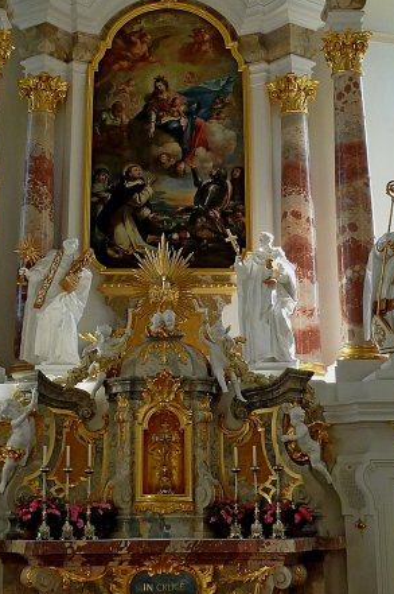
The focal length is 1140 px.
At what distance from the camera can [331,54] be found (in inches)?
560

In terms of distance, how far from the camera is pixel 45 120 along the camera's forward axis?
14.6 m

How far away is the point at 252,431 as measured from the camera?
1186 cm

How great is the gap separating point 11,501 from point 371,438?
364 centimetres

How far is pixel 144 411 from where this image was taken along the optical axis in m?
11.8

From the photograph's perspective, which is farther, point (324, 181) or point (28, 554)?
point (324, 181)

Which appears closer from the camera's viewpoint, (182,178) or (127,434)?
(127,434)

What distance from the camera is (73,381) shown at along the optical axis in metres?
12.0

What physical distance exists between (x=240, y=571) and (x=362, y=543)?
137 cm

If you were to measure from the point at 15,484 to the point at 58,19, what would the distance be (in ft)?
21.1

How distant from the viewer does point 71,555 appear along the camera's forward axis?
35.6 ft

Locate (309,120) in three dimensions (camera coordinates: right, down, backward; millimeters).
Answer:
(1534, -2386, -15380)

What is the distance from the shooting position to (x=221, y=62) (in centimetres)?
1529

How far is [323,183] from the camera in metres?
15.2

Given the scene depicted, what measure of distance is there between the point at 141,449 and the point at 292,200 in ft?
13.6

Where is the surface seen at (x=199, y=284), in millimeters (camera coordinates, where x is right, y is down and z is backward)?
(33, -158, -14363)

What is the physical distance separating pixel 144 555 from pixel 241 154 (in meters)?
5.94

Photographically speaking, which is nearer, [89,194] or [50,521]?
[50,521]

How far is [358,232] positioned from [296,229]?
851 millimetres

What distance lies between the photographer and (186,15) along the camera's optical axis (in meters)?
15.4

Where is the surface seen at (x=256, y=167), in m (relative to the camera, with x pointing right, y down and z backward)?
(0.77, -1.67, -14.73)
